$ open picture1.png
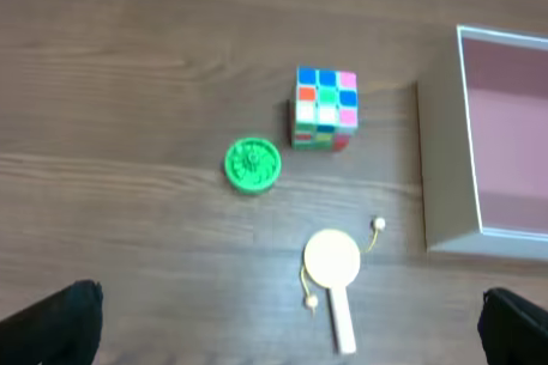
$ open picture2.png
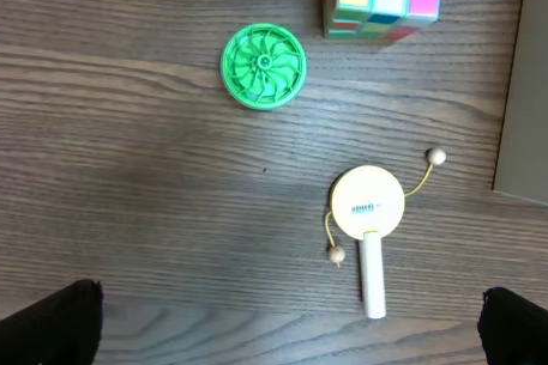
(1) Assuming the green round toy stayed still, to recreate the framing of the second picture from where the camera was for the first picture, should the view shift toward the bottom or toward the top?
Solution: toward the bottom
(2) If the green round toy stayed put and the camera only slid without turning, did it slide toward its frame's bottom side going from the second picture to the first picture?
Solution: no
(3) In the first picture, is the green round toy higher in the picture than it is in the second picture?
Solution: no
